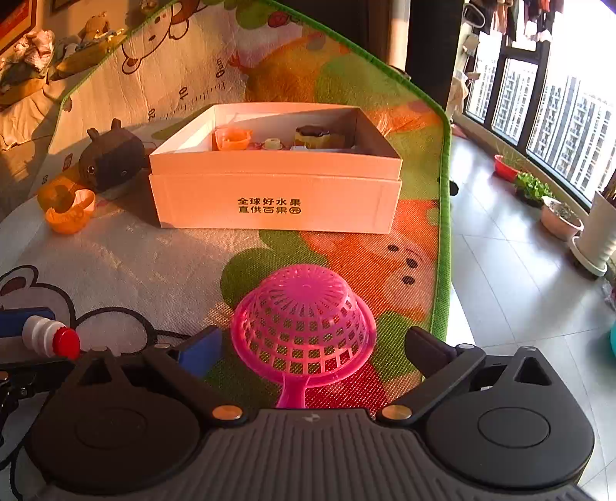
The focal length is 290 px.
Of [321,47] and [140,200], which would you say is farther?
[321,47]

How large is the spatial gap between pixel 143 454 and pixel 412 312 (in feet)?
0.55

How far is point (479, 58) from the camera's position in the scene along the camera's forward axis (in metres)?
2.29

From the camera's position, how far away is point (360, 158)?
192 millimetres

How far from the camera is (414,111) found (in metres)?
0.37

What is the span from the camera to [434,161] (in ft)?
1.14

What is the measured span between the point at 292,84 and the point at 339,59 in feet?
0.30

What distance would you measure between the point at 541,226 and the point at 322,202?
6.012 feet

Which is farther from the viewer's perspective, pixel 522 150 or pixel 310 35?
pixel 522 150

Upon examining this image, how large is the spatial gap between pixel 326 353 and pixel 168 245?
0.16m

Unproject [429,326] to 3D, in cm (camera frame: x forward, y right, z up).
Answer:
(16.7, 7.5, -4.2)

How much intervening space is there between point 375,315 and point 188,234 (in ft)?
0.52

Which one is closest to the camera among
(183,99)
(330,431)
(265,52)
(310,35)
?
(330,431)

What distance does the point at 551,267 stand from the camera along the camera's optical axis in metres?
1.06

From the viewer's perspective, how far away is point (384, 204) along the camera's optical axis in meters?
0.22

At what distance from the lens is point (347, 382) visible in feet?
0.44

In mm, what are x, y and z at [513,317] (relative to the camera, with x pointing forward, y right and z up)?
(839, 733, -210)

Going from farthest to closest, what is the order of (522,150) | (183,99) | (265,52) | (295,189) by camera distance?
(522,150) > (183,99) > (265,52) > (295,189)

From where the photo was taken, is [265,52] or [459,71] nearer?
[265,52]

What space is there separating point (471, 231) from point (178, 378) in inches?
55.47

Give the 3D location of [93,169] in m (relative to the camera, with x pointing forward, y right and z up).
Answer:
(0.243, -0.247, 0.102)

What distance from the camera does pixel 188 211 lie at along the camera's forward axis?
215mm

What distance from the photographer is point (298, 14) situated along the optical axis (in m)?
0.36
